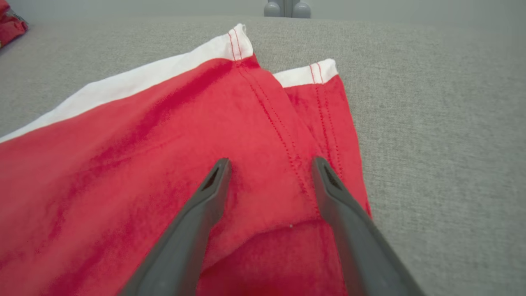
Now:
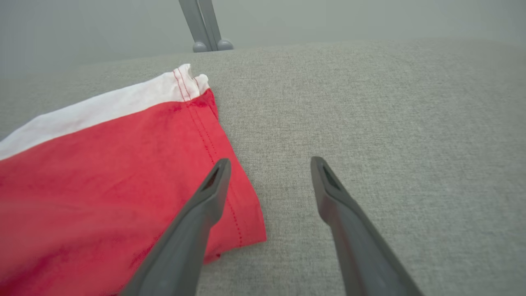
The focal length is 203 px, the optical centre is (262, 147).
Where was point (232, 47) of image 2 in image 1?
[310, 13]
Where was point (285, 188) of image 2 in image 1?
[475, 264]
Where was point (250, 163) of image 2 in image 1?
[417, 211]
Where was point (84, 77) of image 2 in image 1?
[162, 33]
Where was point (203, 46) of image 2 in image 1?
[276, 7]
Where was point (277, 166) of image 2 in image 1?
[459, 225]
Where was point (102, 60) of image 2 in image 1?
[162, 11]
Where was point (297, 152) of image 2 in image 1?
[486, 207]
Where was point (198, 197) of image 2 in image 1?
on the gripper
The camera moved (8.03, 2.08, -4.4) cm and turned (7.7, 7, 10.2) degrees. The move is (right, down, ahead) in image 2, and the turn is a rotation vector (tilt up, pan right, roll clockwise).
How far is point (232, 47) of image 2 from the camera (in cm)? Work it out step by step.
Same point in image 1: (310, 13)
Lens distortion: small
Without the rotation = (310, 13) rotated by (-7.7, -7, -10.2) degrees = (262, 47)
Parallax in x = 262 − 232 = 30 px
Pixels from centre = 262 − 262 = 0 px
Depth = (focal length × move right − pixels from centre × move ahead) ÷ parallax = (203 × 8.03 − 0 × (-4.4)) ÷ 30 = (1630.09 − 0) ÷ 30 = 1630.09 ÷ 30 = 54.3 cm
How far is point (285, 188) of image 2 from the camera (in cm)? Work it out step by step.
Same point in image 1: (475, 264)
Lens distortion: too large to triangulate
Estimated depth ≈ 13.6 cm
